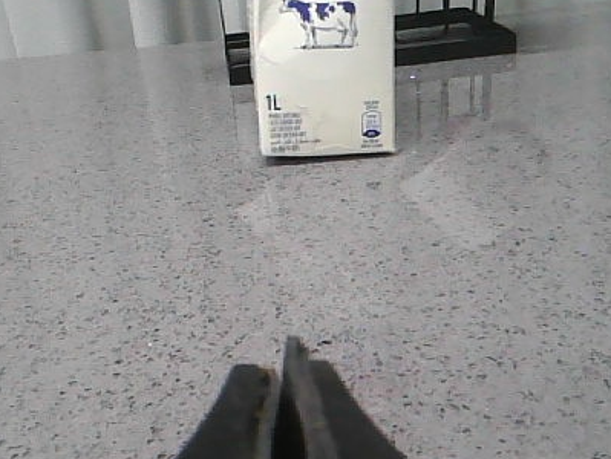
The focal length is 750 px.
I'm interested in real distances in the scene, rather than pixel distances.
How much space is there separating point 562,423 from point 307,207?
180mm

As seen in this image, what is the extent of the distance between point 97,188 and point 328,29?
0.153 metres

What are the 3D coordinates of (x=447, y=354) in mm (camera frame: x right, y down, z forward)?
(47, 41, 250)

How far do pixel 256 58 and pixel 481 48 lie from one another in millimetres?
269

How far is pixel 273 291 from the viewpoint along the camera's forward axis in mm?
297

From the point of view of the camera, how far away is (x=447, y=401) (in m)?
0.228

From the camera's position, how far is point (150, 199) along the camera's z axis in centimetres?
39.5

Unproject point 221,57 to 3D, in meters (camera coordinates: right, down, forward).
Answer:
(-0.076, -0.156, 0.680)

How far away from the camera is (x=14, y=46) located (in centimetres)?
75.3

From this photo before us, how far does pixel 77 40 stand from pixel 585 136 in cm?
52.8

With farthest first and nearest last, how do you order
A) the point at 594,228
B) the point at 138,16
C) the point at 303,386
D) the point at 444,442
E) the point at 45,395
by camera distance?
the point at 138,16
the point at 594,228
the point at 45,395
the point at 444,442
the point at 303,386

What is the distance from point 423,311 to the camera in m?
0.275

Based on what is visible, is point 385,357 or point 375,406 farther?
point 385,357

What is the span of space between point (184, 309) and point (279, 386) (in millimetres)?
173

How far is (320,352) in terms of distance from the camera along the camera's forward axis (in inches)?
10.08

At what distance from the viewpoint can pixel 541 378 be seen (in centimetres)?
23.5

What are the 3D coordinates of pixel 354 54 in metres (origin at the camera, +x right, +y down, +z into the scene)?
(0.025, -0.091, 0.394)

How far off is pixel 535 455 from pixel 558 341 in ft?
0.183

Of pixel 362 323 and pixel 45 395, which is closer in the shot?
pixel 45 395

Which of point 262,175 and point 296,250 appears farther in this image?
point 262,175

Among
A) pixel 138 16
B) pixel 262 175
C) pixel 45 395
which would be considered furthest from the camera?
pixel 138 16

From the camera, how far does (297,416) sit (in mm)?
99

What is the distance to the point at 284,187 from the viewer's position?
0.395m
